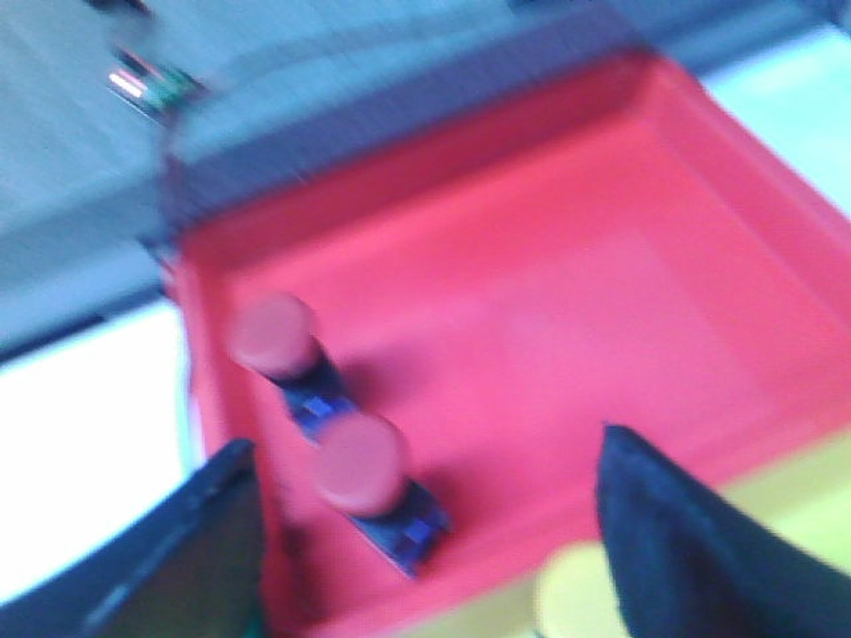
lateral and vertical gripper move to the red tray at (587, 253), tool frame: 0.09m right and 0.03m down
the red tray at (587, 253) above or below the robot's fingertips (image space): above
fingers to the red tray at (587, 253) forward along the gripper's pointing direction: 0.26m
